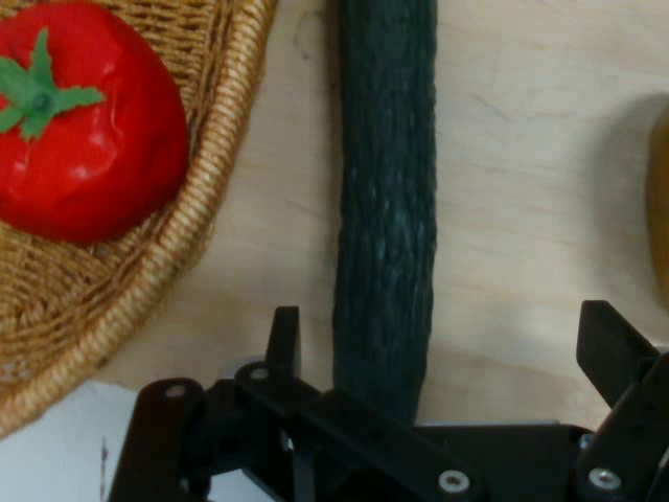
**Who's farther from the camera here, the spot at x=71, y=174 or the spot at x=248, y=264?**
The spot at x=248, y=264

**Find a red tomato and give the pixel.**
x=85, y=137

